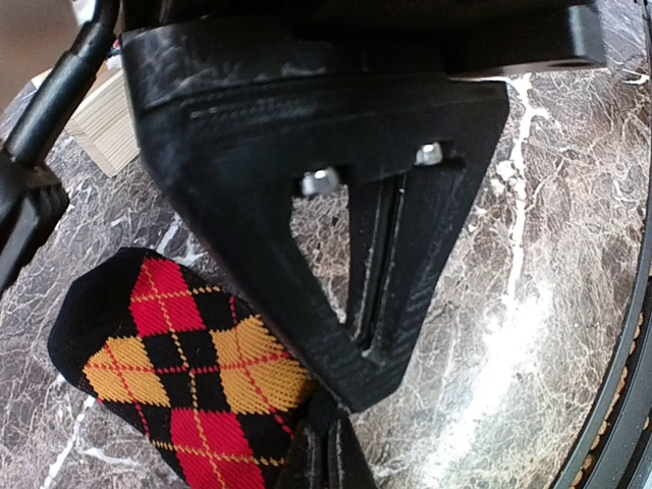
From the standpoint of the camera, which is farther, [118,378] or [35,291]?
[35,291]

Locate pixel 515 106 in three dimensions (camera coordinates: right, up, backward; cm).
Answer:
(12.9, 9.1, -19.0)

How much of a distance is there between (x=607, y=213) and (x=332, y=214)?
16.1 cm

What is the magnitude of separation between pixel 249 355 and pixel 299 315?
70 millimetres

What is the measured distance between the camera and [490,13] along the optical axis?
35mm

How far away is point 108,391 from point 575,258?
0.757 ft

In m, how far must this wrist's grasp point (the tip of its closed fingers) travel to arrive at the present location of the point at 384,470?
0.053

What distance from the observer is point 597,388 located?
118 millimetres

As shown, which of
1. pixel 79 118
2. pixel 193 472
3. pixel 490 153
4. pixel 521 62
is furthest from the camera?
pixel 79 118

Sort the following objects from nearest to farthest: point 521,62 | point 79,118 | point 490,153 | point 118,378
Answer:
point 521,62, point 490,153, point 118,378, point 79,118

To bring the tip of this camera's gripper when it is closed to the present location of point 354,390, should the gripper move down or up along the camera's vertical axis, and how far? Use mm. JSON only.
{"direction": "up", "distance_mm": 19}

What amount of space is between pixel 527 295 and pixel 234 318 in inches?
5.10

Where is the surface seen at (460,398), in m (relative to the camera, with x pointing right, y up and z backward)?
(0.059, -0.063, -0.127)

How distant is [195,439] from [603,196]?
242 mm

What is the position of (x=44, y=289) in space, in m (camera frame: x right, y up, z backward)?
(-0.165, -0.026, -0.166)

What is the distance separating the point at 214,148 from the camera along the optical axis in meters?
0.035

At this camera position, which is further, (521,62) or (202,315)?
(202,315)

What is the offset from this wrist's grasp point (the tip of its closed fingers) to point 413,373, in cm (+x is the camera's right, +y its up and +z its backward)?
(3.7, 0.0, -4.4)

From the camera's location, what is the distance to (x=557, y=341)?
13.1cm

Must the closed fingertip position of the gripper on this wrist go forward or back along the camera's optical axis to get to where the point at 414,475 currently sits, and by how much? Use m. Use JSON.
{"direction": "forward", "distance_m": 0.026}

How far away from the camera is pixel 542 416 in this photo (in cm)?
11.8

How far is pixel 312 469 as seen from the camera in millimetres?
63

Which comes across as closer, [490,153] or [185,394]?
[490,153]

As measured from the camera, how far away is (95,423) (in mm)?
133

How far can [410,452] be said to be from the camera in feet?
0.395

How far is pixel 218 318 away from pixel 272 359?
33 millimetres

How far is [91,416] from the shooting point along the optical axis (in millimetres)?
135
